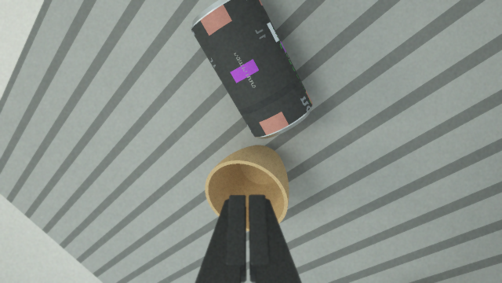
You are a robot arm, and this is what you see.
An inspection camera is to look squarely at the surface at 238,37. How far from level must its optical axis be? 69 deg.
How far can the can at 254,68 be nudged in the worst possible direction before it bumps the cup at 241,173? 2 centimetres.
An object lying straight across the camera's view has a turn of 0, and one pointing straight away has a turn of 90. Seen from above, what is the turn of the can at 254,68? 59 deg.
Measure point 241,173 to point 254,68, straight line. 16 centimetres.
